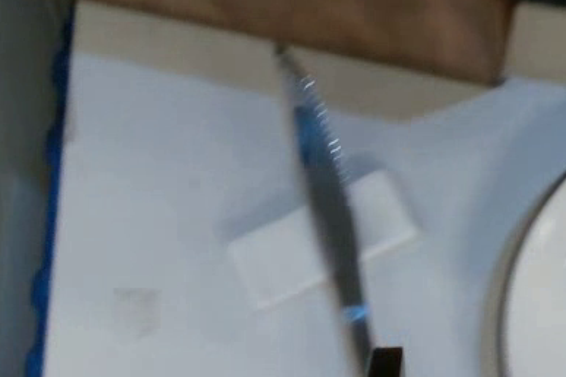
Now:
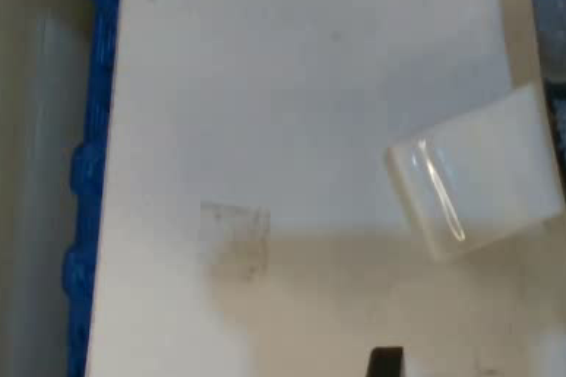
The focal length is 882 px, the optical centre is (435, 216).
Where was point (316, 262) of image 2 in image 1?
[188, 320]
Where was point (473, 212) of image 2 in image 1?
[275, 281]
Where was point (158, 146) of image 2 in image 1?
[89, 255]
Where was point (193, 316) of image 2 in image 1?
[111, 360]
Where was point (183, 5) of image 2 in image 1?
[105, 169]
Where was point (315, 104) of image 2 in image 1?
[186, 224]
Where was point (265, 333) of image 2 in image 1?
[157, 368]
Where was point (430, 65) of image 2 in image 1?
[254, 197]
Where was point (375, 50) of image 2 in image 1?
[221, 190]
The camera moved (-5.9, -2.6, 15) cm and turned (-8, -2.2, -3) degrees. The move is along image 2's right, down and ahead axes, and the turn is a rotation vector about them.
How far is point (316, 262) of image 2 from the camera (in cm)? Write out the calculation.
Same point in image 1: (188, 320)
Lens distortion: small
Corrected for the turn = (188, 320) rotated by (8, 2.2, 3) degrees = (224, 184)
Shift in x = 224 - 316 = -92 px
Pixels from centre = 224 - 435 = -211 px
Depth = (focal length * move right - pixels from centre * move ahead) / shift = (882 * (-5.9) - (-211) * 15) / (-92) = (-5203.8 - (-3165)) / (-92) = -2038.8 / (-92) = 22.2 cm
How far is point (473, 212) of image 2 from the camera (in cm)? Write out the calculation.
Same point in image 1: (275, 281)
Lens distortion: small
Corrected for the turn = (275, 281) rotated by (8, 2.2, 3) degrees = (310, 150)
Shift in x = 310 - 473 = -163 px
Pixels from centre = 310 - 435 = -125 px
Depth = (focal length * move right - pixels from centre * move ahead) / shift = (882 * (-5.9) - (-125) * 15) / (-163) = (-5203.8 - (-1875)) / (-163) = -3328.8 / (-163) = 20.4 cm
